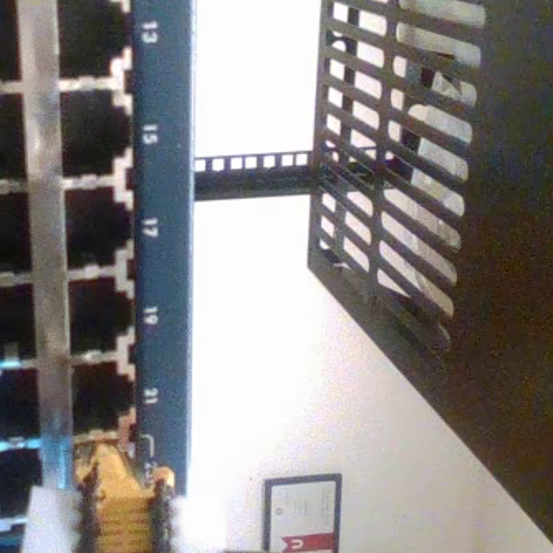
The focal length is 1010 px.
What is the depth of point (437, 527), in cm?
500.2
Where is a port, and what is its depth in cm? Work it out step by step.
Location: (95, 126)
Endpoints: (93, 89), (97, 174)
Apparent size = sqrt((97 - 93)^2 + (174 - 89)^2) = 85 px
Real size: about 1.2 cm
Depth = focal length * real size / apparent size = 1010 * 1.2 / 85 = 14.3 cm
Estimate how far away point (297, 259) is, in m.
4.044
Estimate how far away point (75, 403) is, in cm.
15.9
